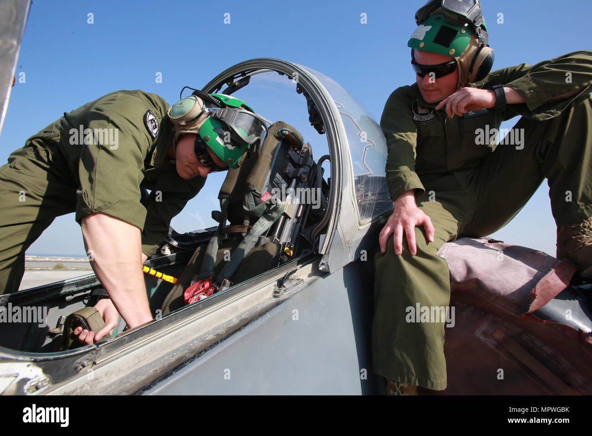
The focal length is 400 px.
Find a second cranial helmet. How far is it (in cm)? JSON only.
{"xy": [218, 123], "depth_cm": 114.7}
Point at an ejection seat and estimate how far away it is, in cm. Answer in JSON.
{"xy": [252, 215], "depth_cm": 145.5}
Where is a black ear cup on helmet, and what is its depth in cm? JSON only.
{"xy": [481, 63], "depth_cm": 111.5}
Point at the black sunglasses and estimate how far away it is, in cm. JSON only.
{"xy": [434, 69], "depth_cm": 113.5}
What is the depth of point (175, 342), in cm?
69.3
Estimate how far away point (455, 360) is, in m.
0.982
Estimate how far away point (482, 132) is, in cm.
119.1
